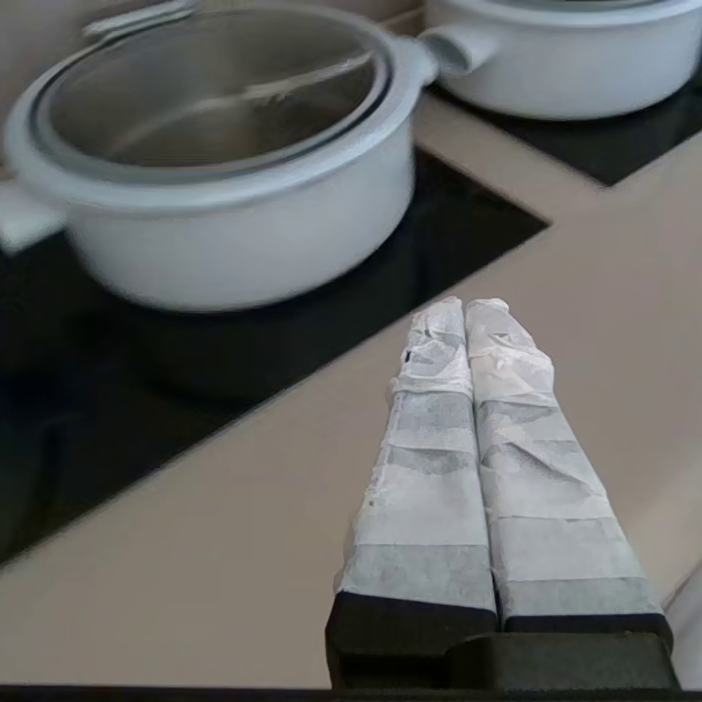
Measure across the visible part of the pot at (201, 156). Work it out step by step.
Physical size ≈ 31.3 cm
Edge pixels: (5, 156), (413, 156)
Size in the image = 413 - 5 = 408 px
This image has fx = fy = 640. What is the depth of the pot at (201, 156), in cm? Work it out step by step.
Distance from the camera = focal length × physical size / size in the image = 640 × 31.3 / 408 = 49.1 cm
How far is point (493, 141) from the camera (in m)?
0.669
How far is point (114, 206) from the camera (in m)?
0.425
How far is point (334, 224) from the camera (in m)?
0.494
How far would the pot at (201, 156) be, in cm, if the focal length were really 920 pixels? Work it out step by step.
Distance from the camera = focal length × physical size / size in the image = 920 × 31.3 / 408 = 70.6 cm
